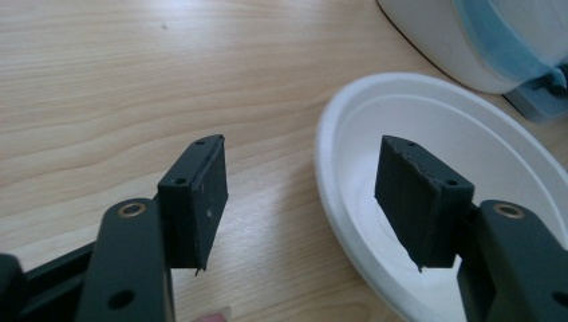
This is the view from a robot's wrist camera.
### How far back from the lens is the spot at (374, 258) (cm)? Number only.
9.8

### What is the distance between the camera and the spot at (62, 184) (cm)? Number only.
12.8

### How far away from the viewer does the spot at (476, 75) sit (cm)? Number only.
23.2

### camera to the spot at (47, 43) distance pls
Give it in cm. Number only.
16.8

### What's the range from the camera to the spot at (378, 39) (cm)? Number only.
25.5

